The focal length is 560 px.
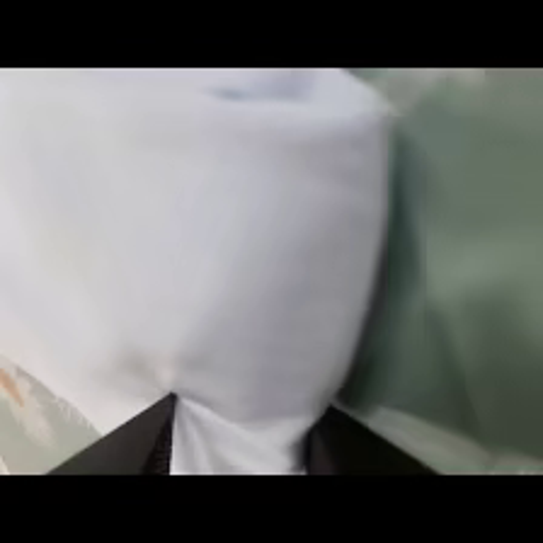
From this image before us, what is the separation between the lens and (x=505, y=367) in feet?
0.41

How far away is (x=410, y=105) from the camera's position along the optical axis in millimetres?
112

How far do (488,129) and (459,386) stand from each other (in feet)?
0.21

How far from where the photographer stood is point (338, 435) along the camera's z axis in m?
0.15

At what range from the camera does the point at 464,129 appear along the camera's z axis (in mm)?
106

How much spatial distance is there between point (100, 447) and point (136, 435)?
0.01 m

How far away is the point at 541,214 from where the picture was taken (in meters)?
0.10

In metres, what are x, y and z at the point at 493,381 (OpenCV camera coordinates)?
(0.060, 0.019, 0.129)

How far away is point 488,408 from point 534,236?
0.154ft

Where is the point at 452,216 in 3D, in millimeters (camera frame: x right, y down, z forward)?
(46, -18, 117)

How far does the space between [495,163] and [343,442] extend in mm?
81

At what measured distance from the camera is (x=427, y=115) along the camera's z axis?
11.0 centimetres

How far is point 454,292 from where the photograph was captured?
12.6 centimetres

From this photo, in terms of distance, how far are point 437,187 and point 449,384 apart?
5.1 centimetres

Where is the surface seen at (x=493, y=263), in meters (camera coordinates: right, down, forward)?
(0.053, -0.008, 0.115)

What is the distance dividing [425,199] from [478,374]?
0.144ft

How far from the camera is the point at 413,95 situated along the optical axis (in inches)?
4.35

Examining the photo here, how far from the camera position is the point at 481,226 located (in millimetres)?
113
